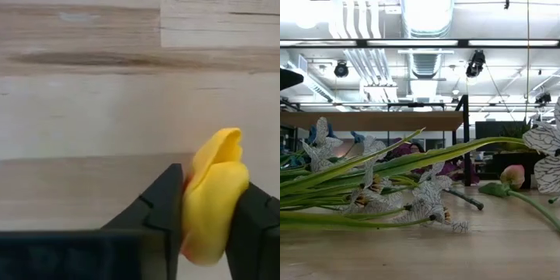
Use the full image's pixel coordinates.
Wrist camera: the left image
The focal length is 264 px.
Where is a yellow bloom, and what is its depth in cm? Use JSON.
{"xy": [214, 190], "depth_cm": 8.1}
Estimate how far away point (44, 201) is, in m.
0.11
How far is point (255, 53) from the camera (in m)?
0.11
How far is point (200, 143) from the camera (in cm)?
11.5
